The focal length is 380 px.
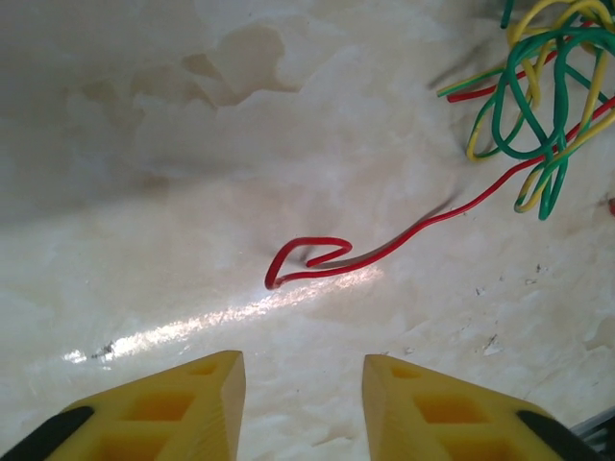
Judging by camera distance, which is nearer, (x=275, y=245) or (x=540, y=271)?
(x=275, y=245)

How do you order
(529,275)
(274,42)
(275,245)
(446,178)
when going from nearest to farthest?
(274,42) → (275,245) → (446,178) → (529,275)

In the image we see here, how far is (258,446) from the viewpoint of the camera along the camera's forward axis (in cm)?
19.3

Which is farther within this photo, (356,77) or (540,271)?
(540,271)

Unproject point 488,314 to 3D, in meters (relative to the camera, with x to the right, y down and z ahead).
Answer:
(0.113, 0.049, 0.226)

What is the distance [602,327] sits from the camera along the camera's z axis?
269 millimetres

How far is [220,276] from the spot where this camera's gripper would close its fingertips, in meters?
0.081

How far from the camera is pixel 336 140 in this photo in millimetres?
167

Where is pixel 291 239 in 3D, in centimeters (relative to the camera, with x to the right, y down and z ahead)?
(-0.4, 0.3, 17.2)

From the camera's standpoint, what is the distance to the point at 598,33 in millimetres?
148

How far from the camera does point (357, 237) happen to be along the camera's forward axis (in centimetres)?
18.3

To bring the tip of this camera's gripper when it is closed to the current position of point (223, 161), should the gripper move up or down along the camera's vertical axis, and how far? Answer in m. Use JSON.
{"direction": "up", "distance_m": 0.063}

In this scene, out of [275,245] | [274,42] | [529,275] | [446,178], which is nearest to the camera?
[274,42]

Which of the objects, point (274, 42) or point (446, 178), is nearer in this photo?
point (274, 42)

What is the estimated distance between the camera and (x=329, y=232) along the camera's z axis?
177mm

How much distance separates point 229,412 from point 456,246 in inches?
6.40

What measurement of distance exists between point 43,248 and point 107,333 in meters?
0.042

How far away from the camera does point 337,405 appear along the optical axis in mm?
204

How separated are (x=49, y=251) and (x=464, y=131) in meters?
0.192

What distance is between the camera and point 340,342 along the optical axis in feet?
0.637

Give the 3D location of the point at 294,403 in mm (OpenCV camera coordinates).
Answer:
(-3, 88, 194)

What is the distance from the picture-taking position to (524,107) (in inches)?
5.87

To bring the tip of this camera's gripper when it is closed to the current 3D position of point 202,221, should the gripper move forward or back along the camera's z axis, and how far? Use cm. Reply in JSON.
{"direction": "forward", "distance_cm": 6.3}

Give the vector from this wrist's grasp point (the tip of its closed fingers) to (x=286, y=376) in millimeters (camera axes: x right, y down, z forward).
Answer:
(-8, 37, 95)

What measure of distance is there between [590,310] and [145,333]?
0.936 feet

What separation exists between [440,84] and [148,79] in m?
0.129

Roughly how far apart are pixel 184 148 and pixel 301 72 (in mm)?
57
